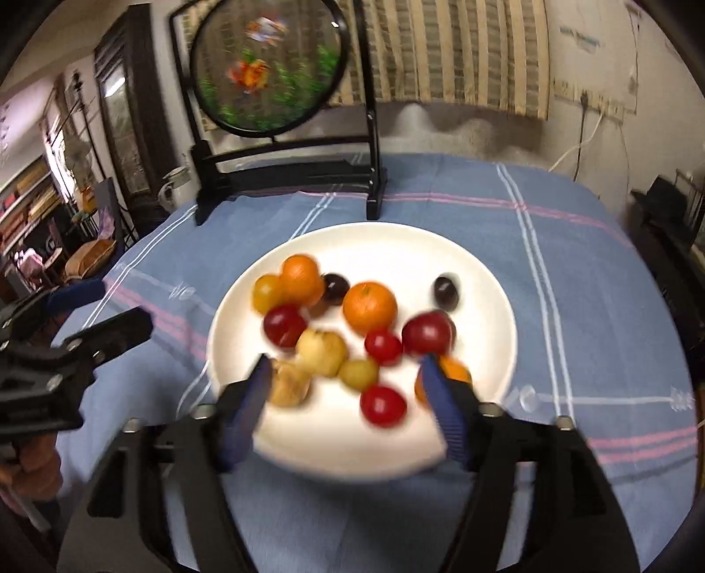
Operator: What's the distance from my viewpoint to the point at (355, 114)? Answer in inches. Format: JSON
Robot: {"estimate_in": 35.0}
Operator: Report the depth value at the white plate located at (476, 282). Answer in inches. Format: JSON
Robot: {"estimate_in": 9.0}
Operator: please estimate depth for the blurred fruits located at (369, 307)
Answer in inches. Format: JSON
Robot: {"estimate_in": 8.1}
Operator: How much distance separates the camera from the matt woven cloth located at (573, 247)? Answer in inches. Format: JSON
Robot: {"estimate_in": 10.1}
